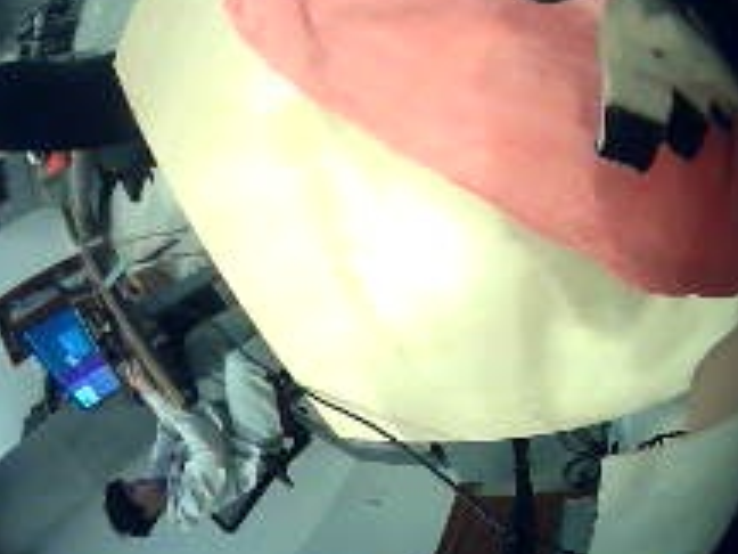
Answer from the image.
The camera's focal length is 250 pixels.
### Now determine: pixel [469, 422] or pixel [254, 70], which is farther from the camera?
Pixel [469, 422].

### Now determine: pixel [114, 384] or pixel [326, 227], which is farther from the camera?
Pixel [114, 384].

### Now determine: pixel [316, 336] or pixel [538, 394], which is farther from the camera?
Pixel [316, 336].

